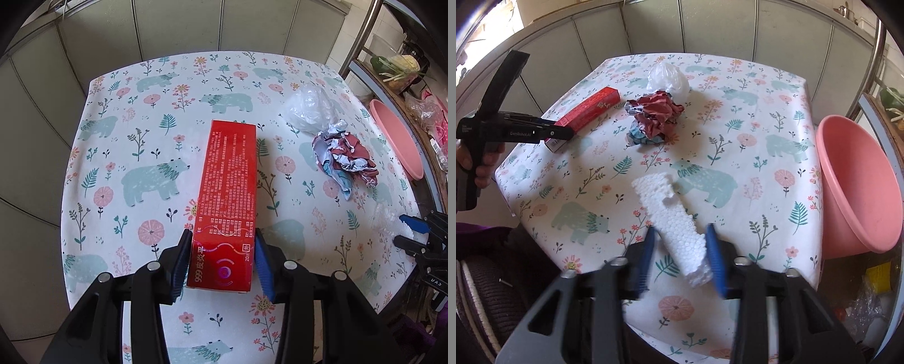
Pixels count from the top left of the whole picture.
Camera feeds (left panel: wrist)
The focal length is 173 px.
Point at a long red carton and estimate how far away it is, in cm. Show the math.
Location: (229, 202)
Opposite edges: (197, 203), (256, 209)
Size in the image = sqrt((256 - 197)^2 + (209 - 203)^2) = 59 px
Physical size: about 4.0 cm
Distance = focal length * physical size / size in the image = 173 * 4.0 / 59 = 11.7 cm
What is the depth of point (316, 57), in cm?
76.7
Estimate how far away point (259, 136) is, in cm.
17.5
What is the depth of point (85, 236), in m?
0.116
